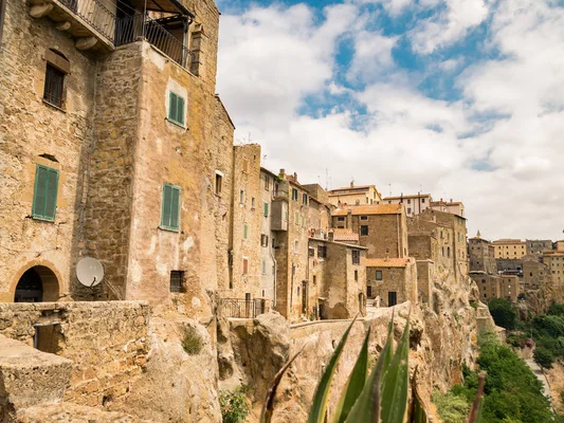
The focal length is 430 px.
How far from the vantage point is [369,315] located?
31772 millimetres

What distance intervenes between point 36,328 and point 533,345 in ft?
294

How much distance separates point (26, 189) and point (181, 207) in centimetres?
390

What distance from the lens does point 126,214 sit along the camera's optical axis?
35.7 feet

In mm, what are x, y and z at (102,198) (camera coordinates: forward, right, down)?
(11193, -4665, -342)

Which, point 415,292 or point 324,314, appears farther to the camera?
point 415,292

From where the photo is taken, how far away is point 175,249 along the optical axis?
39.5 feet

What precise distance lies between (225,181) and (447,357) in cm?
3376

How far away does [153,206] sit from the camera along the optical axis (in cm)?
1145

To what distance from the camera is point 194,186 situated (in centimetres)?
1299

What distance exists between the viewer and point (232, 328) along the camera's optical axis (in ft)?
59.0

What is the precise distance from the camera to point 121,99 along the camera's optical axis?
11489mm

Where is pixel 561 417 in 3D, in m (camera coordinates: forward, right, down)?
(54.27, 36.10, 26.60)

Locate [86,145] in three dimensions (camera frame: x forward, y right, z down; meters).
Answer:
(11.46, -5.19, -1.76)

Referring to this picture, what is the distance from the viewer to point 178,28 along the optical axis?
14244 millimetres

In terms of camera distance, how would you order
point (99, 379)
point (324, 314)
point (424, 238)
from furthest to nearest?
point (424, 238) → point (324, 314) → point (99, 379)

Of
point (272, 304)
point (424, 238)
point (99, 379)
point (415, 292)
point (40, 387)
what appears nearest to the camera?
point (40, 387)

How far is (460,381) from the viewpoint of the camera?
1877 inches

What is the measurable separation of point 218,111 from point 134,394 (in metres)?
14.8

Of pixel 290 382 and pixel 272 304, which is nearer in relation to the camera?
pixel 290 382

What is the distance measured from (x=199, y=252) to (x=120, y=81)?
17.3 ft

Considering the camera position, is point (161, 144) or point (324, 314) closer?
point (161, 144)

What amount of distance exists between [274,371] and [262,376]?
0.56 metres
